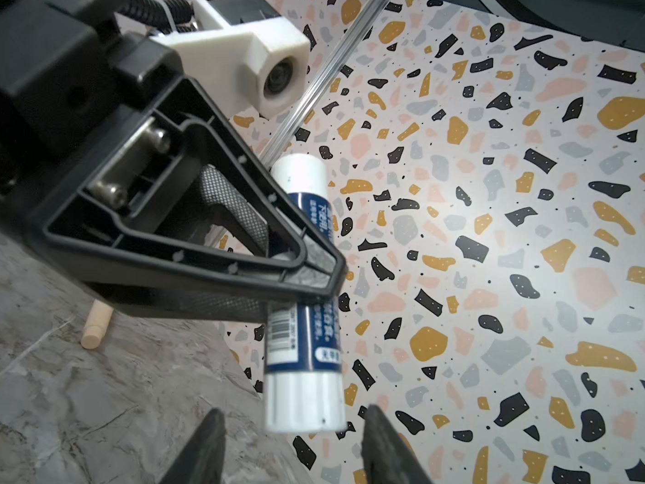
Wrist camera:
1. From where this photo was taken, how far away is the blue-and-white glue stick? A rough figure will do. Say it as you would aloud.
Eighty-nine millimetres.
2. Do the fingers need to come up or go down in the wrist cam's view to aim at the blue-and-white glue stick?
Up.
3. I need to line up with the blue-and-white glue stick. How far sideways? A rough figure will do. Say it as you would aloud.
Right four millimetres.
